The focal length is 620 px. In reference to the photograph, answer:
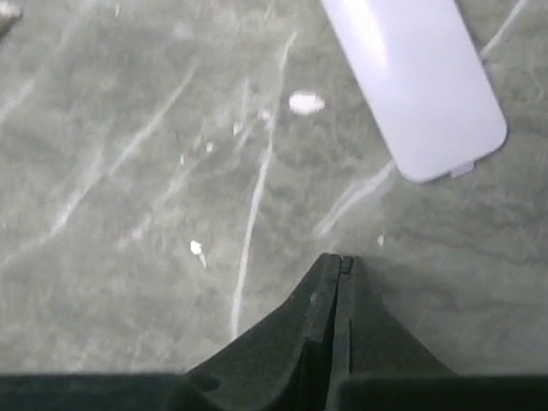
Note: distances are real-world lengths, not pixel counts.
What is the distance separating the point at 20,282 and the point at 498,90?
0.13 meters

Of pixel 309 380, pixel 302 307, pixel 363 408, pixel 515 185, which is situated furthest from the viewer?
pixel 515 185

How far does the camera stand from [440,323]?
15.0cm

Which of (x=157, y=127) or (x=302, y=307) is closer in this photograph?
(x=302, y=307)

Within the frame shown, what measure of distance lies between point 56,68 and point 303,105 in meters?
0.06

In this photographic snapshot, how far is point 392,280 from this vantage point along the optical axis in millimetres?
151

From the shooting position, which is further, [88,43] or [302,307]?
[88,43]

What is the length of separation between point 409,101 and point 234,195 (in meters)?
0.05

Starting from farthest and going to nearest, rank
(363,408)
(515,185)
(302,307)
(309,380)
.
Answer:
(515,185)
(302,307)
(309,380)
(363,408)

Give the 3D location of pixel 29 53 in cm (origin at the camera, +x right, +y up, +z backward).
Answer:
(-5.9, 3.8, -16.1)

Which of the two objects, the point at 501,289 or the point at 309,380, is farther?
the point at 501,289

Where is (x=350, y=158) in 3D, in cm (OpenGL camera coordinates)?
(1.9, 1.1, -14.9)

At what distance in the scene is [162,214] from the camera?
16.0 cm

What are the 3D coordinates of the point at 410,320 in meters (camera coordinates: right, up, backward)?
(0.034, -0.029, -0.152)

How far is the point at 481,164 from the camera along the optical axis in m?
0.14

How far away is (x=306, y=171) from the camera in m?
0.15

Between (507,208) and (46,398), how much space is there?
128 mm

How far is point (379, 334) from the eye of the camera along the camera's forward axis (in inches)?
3.63

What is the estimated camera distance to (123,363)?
0.17 meters

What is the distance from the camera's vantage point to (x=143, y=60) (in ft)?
0.51

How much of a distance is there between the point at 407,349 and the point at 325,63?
0.08 m

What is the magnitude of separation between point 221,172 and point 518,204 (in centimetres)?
7.3

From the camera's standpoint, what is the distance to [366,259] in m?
0.15
